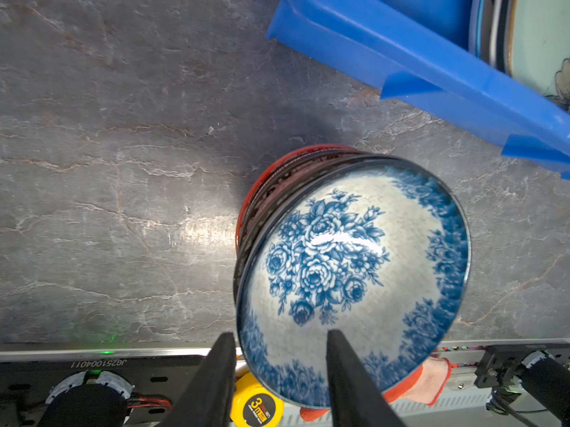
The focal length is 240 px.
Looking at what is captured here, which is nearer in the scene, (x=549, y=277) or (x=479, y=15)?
(x=479, y=15)

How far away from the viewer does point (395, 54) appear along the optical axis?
0.11m

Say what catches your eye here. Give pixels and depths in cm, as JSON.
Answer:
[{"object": "blue bowl", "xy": [348, 266], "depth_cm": 15.5}]

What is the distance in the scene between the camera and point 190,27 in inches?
6.32

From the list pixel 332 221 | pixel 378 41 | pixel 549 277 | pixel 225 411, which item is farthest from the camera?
pixel 549 277

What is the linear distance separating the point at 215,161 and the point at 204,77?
5.7cm

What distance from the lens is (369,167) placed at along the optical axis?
10.1 cm

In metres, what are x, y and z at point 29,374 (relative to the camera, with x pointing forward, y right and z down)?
(0.213, -0.234, 0.138)

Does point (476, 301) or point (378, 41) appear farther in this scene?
point (476, 301)

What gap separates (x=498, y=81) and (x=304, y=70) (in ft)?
0.40

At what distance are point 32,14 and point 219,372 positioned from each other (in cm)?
21.7

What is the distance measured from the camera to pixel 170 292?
0.22 m

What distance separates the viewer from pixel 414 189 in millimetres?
115

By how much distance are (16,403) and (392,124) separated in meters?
0.41

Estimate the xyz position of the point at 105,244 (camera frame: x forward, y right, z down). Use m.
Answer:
(0.190, -0.146, 0.024)

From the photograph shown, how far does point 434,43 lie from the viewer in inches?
4.16

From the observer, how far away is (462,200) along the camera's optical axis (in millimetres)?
268

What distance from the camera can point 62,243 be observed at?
7.17 inches
